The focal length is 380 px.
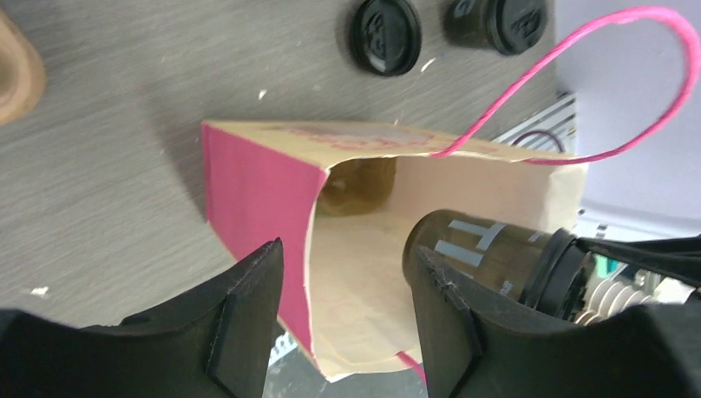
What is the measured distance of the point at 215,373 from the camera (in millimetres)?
74

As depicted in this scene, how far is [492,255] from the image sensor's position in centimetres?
21.5

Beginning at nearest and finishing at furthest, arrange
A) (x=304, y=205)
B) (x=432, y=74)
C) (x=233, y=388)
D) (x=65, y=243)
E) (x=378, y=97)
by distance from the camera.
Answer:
(x=233, y=388) → (x=304, y=205) → (x=65, y=243) → (x=378, y=97) → (x=432, y=74)

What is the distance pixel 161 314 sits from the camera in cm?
7.5

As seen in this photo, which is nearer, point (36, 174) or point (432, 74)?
point (36, 174)

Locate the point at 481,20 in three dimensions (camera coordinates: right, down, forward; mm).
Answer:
(150, -204, 427)

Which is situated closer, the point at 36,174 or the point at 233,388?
the point at 233,388

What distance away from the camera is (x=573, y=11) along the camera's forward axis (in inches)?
24.20

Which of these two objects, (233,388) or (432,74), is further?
(432,74)

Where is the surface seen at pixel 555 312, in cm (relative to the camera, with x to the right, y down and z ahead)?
(10.6, 5.9, 19.1)

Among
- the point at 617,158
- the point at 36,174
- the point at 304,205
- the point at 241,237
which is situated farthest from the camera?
the point at 617,158

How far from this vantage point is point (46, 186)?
32.4 cm

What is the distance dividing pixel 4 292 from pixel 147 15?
0.276 m

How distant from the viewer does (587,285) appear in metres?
0.230

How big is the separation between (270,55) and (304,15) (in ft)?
0.188

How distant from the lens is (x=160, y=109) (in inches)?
13.96

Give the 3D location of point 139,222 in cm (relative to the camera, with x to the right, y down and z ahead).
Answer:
(-21.0, 2.4, 37.1)

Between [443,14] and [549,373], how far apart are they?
0.528m

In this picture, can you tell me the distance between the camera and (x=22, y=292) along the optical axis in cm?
33.6

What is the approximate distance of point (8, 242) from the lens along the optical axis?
32.0 cm

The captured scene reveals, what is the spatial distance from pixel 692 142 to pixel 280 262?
27.84 inches

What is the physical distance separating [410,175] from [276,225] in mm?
211

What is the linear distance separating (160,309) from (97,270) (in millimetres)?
353
